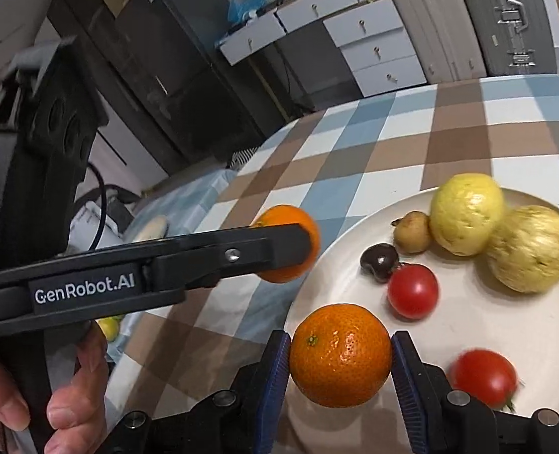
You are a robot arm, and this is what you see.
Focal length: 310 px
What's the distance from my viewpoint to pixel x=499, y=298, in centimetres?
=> That's 16cm.
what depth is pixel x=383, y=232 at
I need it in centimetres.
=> About 24cm from the camera.
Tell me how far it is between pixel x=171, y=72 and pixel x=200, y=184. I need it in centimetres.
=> roughly 192cm
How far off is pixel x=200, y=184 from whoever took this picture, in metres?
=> The camera is 1.07m from pixel x=200, y=184.
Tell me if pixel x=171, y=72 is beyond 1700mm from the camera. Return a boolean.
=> True
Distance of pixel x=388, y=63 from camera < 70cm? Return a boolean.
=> False
